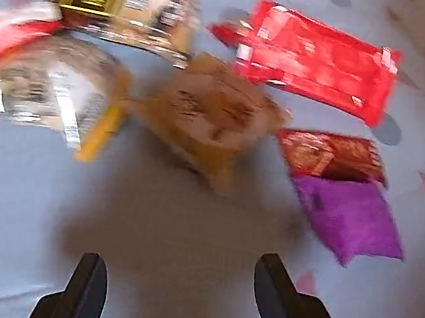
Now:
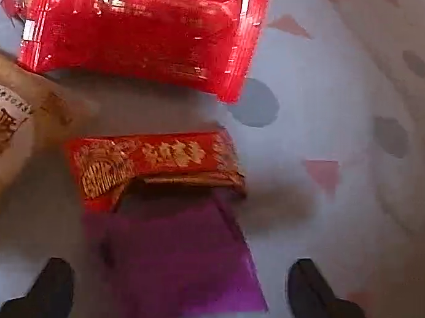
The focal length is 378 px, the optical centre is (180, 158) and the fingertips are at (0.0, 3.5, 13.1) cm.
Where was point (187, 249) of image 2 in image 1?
[361, 207]
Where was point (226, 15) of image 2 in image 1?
[375, 64]
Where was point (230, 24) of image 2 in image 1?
[377, 71]
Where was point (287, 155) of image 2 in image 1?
[409, 167]
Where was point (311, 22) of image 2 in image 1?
[419, 79]
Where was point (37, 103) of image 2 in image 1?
[259, 101]
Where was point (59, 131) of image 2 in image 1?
[275, 123]
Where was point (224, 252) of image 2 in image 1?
[381, 215]
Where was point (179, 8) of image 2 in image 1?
[347, 55]
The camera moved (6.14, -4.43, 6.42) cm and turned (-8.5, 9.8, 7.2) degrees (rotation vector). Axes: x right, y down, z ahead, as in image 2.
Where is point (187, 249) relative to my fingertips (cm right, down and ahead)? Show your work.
In image 1: (361, 207)
Lens distortion: large, but it has little effect on this depth
Corrected for the turn = (361, 207) rotated by (8.5, -9.8, -7.2) degrees = (287, 132)
Disparity in y = 132 − 249 = -117 px
Pixels from centre = 132 − 158 = -26 px
Depth = (focal length × move down − pixels from centre × move ahead) / disparity = (378 × (-4.43) − (-26) × 6.42) / (-117) = (-1674.54 − (-166.92)) / (-117) = -1507.62 / (-117) = 12.9 cm
Right of the camera = (x − centre x) × depth / focal length = (187 − 180) × 12.9 / 378 = 0.2 cm
Down from the camera = (y − centre y) × depth / focal length = (249 − 158) × 12.9 / 378 = 3.1 cm
From the fingertips = (right, down, depth) − fingertips = (0.2, 3.1, 12.9) − (0.0, 3.5, 13.1) = (0.2, -0.4, -0.2) cm
Between the fingers? yes
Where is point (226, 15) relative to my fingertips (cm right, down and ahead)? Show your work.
In image 1: (375, 64)
Lens distortion: too large to triangulate
Depth by eye ≈ 16.8 cm
Right of the camera ≈ 2.1 cm
Down from the camera ≈ -6.7 cm
From the fingertips = (right, down, depth) − fingertips = (2.1, -6.7, 16.8) − (0.0, 3.5, 13.1) = (2.1, -10.2, 3.7) cm
Between the fingers? no
